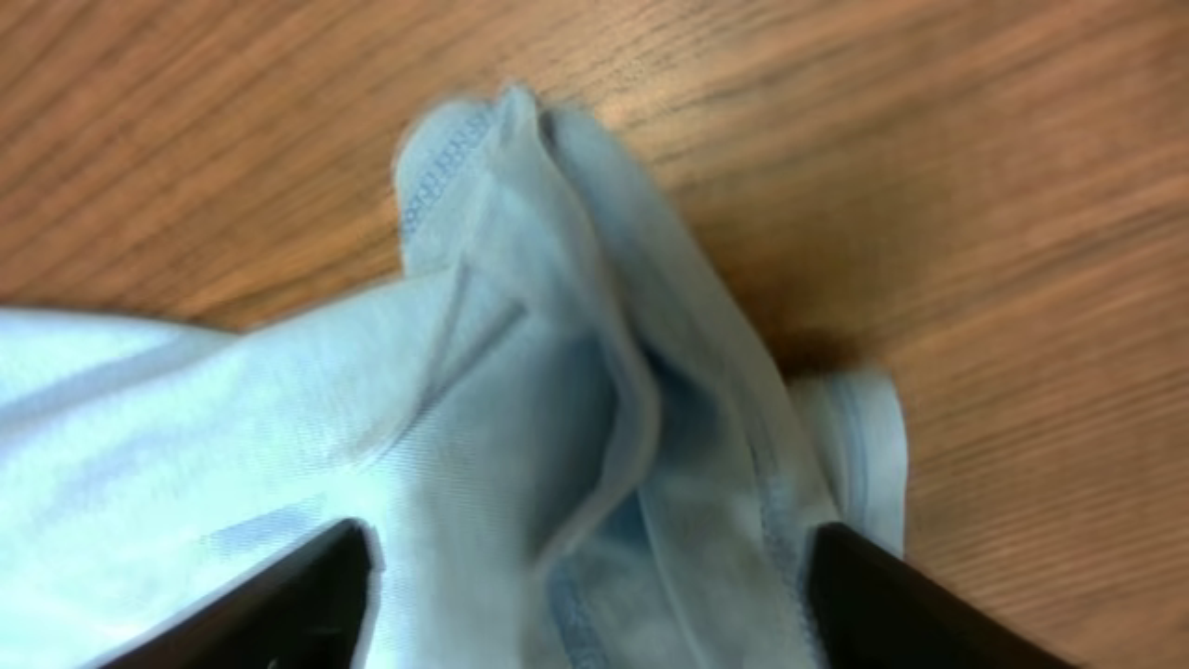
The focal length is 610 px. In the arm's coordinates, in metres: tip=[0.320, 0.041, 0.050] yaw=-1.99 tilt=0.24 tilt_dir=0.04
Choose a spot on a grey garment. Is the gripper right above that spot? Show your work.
Grey garment: pixel (522, 407)
Spot straight below the gripper: (614, 423)
Gap right in the image ≈ -0.023 m
Gap up in the image ≈ 0.003 m
Image right, in the arm's axes = (cos(yaw), sin(yaw)) = (cos(-1.99), sin(-1.99)) = (-0.407, -0.913)
Image up, in the arm's axes = (-sin(yaw), cos(yaw)) = (0.913, -0.407)
Move = gap right * image right + gap up * image up = -0.023 * (-0.407, -0.913) + 0.003 * (0.913, -0.407) = (0.012, 0.020) m
New position = tip + move = (0.320, 0.041) + (0.012, 0.020) = (0.332, 0.061) m
Length of the move = sqrt(0.012^2 + 0.020^2) = 0.023 m
Lined up (within 0.02 m)? 0.023 >= 0.02, so no
